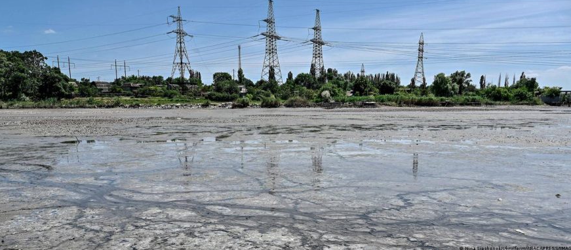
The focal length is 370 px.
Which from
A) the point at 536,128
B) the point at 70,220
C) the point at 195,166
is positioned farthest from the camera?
the point at 536,128

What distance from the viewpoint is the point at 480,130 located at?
16746 millimetres

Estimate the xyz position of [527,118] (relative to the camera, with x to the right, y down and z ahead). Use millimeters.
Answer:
(17909, -487, 27365)

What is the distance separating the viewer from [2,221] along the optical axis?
4287 mm

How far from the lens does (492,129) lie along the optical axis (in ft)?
56.1

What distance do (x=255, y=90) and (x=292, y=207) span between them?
2553 inches

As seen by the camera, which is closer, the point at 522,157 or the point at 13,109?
the point at 522,157

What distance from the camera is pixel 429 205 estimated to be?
195 inches

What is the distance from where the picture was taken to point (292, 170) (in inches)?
292

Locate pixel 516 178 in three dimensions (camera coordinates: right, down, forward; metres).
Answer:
(4.14, 0.96, 6.61)

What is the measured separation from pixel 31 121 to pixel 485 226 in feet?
90.8

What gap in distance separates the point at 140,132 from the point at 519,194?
1428 centimetres

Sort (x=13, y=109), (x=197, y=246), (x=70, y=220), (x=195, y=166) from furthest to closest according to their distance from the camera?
(x=13, y=109) > (x=195, y=166) > (x=70, y=220) > (x=197, y=246)

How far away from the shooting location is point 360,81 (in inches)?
3075

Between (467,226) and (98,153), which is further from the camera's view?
(98,153)

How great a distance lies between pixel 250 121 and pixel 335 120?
5.64m

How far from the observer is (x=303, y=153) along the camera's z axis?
967 cm

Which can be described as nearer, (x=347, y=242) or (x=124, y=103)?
(x=347, y=242)

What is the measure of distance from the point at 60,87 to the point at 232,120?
4902cm

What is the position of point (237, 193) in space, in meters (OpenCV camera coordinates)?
(-0.73, 1.04, 5.58)

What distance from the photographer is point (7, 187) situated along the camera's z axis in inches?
236

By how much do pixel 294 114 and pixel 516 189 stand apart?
27.3 m

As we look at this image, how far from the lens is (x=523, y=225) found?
418cm
